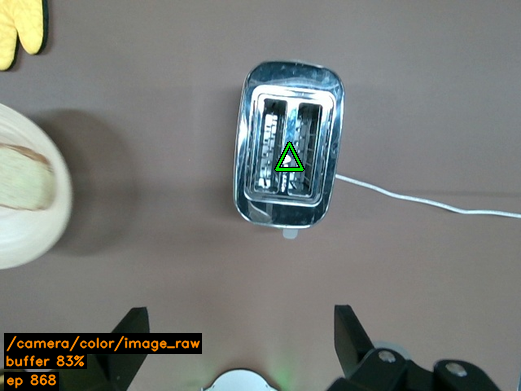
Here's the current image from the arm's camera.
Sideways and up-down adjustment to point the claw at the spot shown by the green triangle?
5.4 cm right, 8.4 cm up
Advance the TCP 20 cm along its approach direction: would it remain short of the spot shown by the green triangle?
yes
